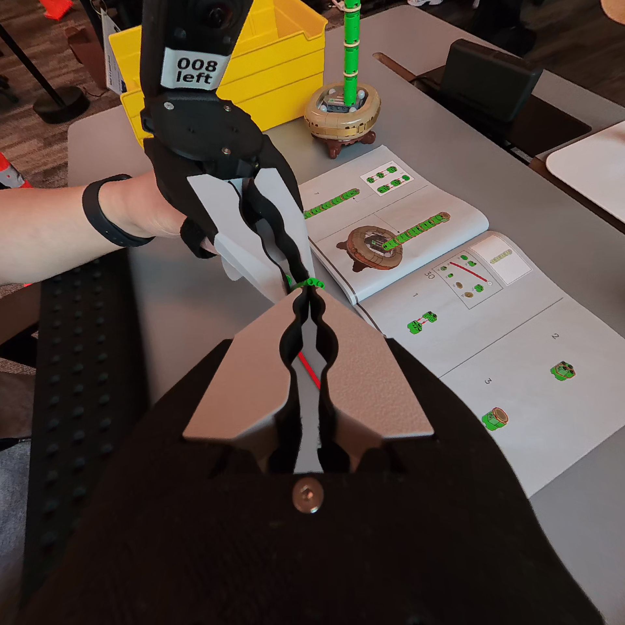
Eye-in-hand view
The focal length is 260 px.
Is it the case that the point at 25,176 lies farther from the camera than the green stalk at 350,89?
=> Yep.
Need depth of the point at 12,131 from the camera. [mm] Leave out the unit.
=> 2009
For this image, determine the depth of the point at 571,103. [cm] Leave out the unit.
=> 37
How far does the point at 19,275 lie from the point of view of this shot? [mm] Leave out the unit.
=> 274
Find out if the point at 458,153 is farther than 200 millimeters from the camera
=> Yep.
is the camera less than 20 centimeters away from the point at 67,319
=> Nope.
